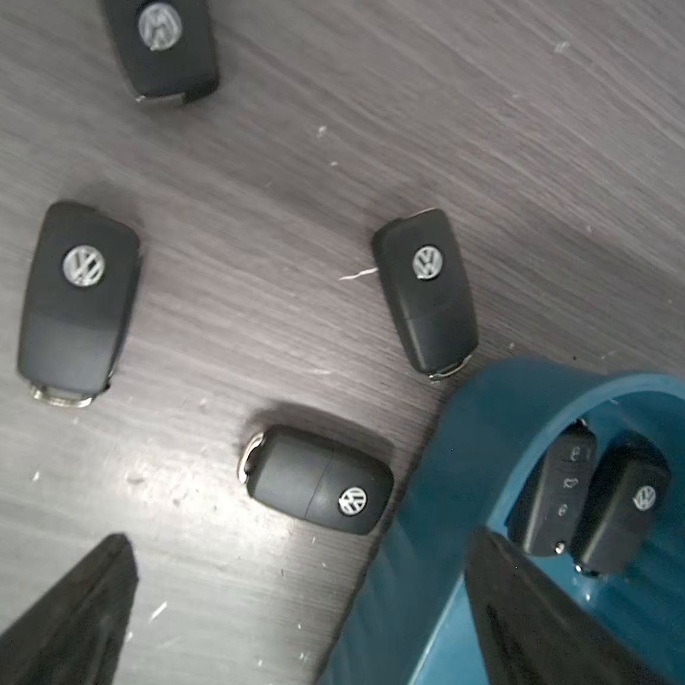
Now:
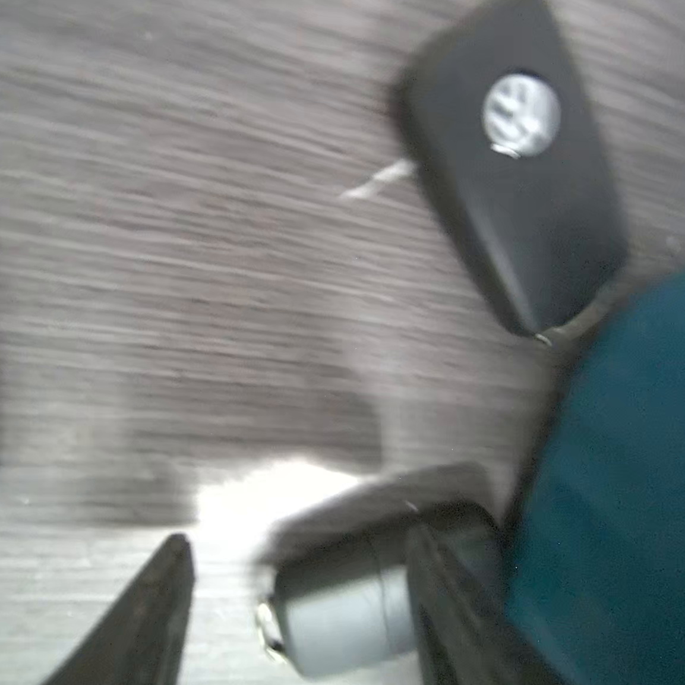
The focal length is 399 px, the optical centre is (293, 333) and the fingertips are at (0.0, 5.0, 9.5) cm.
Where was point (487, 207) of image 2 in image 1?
[408, 301]
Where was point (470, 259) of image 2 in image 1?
[399, 326]
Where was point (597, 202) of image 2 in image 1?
[462, 312]
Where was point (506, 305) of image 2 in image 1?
[413, 353]
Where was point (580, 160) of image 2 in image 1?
[456, 289]
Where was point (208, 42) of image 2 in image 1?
[293, 193]
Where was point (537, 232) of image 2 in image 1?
[431, 319]
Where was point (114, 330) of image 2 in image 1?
[209, 315]
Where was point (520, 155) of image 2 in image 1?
[426, 279]
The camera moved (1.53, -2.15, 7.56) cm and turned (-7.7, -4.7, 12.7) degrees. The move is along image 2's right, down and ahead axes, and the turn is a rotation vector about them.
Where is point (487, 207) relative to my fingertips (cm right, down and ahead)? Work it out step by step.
Match in image 1: (408, 301)
Lens distortion: small
Corrected for the turn = (408, 301) rotated by (7.7, 4.7, -12.7) degrees = (431, 215)
Parallax in x = 431 − 487 = -56 px
Pixels from centre = 431 − 293 = 138 px
Depth = (focal length × move right − pixels from centre × move ahead) ÷ parallax = (399 × 1.53 − 138 × 7.56) ÷ (-56) = (610.47 − 1043.28) ÷ (-56) = -432.81 ÷ (-56) = 7.7 cm
Right of the camera = (x − centre x) × depth ÷ focal length = (487 − 293) × 7.7 ÷ 399 = 3.7 cm
Down from the camera = (y − centre y) × depth ÷ focal length = (207 − 333) × 7.7 ÷ 399 = -2.4 cm
Offset = (right, down, depth) − fingertips = (3.7, -2.4, 7.7) − (0.0, 5.0, 9.5) = (3.7, -7.4, -1.8) cm
Would the fingertips close on that exact spot? no
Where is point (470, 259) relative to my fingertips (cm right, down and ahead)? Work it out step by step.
Match in image 1: (399, 326)
Lens distortion: small
Corrected for the turn = (399, 326) rotated by (7.7, 4.7, -12.7) degrees = (426, 243)
Parallax in x = 426 − 470 = -44 px
Pixels from centre = 426 − 293 = 133 px
Depth = (focal length × move right − pixels from centre × move ahead) ÷ parallax = (399 × 1.53 − 133 × 7.56) ÷ (-44) = (610.47 − 1005.48) ÷ (-44) = -395.01 ÷ (-44) = 9.0 cm
Right of the camera = (x − centre x) × depth ÷ focal length = (470 − 293) × 9.0 ÷ 399 = 4.0 cm
Down from the camera = (y − centre y) × depth ÷ focal length = (259 − 333) × 9.0 ÷ 399 = -1.7 cm
Offset = (right, down, depth) − fingertips = (4.0, -1.7, 9.0) − (0.0, 5.0, 9.5) = (4.0, -6.7, -0.5) cm
Would the fingertips close on that exact spot? no
